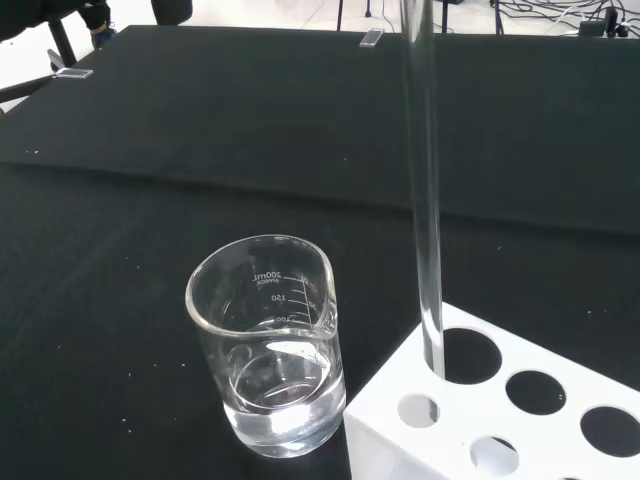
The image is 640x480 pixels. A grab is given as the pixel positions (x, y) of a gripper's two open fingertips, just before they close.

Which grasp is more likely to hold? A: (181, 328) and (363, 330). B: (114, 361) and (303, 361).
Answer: A

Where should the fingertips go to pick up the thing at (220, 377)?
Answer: [[176, 348], [358, 304]]

